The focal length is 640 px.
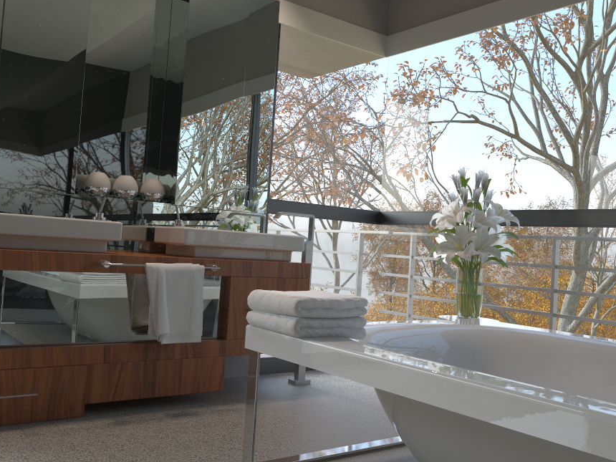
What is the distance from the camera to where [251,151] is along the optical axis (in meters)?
3.81

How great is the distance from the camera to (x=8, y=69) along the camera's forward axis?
2.95 metres

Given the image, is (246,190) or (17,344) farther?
(246,190)

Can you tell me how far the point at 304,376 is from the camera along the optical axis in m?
3.73

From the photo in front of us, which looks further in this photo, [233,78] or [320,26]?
[320,26]

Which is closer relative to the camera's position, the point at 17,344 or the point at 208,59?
the point at 17,344

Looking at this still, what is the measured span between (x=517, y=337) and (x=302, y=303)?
1.12m

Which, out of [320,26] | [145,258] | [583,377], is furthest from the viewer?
[320,26]

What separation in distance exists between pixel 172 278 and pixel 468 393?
1723 millimetres

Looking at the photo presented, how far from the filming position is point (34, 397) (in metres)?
2.63

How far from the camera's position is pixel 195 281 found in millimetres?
2976

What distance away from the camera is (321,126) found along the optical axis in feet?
75.9

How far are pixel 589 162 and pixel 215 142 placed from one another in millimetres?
14304

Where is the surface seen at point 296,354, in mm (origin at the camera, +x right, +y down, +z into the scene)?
(-38, 394, 2032)

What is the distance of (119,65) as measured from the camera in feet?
11.5

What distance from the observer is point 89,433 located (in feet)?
8.32

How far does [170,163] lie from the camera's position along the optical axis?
11.7 ft

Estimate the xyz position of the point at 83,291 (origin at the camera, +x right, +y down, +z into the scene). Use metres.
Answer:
(-0.99, 0.26, 2.79)

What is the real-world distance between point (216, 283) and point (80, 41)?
4.57 feet

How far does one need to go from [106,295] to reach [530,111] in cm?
436

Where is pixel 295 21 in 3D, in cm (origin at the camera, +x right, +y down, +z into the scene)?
(-8, -133, 400)

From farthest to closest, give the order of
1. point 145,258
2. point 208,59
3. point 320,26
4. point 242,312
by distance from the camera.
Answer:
point 320,26 → point 208,59 → point 242,312 → point 145,258

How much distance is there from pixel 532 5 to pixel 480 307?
174cm
